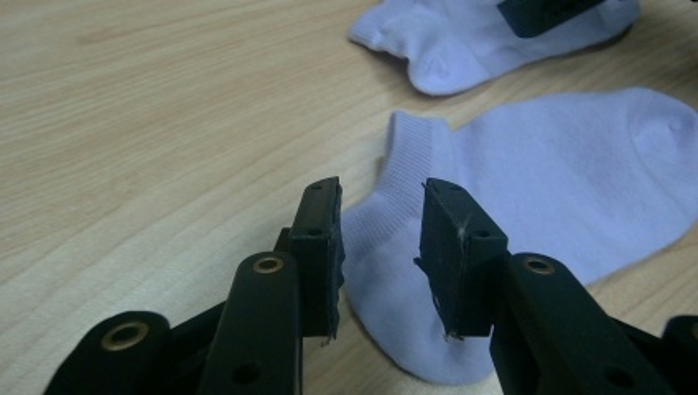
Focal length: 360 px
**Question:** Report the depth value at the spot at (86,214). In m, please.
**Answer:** I'd say 0.130 meters.

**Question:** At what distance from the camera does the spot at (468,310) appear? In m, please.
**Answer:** That's 0.078 meters.

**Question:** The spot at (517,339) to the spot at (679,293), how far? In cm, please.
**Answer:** It's about 12.2 centimeters.

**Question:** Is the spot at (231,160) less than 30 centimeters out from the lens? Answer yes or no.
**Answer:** Yes

